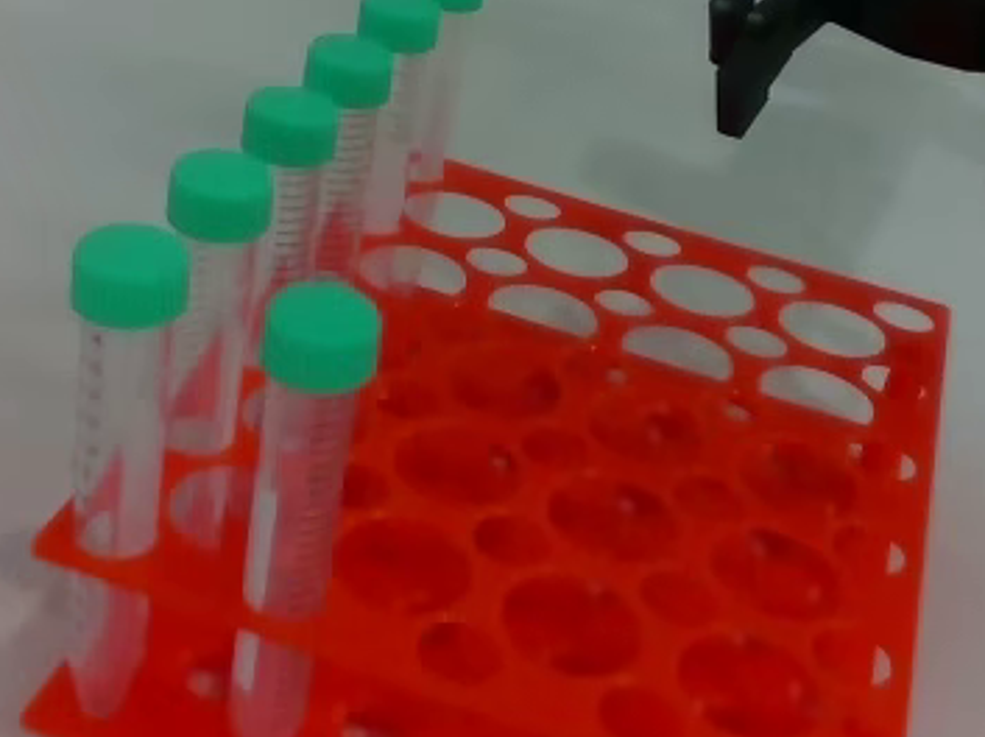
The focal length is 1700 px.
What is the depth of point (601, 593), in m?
0.35
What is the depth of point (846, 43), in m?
0.80
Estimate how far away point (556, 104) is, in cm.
67.6
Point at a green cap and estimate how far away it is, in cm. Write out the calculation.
Location: (322, 330)
Opposite edges: (267, 331), (378, 344)
Size in pixels = sqrt((378 - 267)^2 + (344 - 331)^2) = 112 px
Physical size ≈ 1.9 cm
Distance = focal length * physical size / size in pixels = 1700 * 1.9 / 112 = 28.8 cm
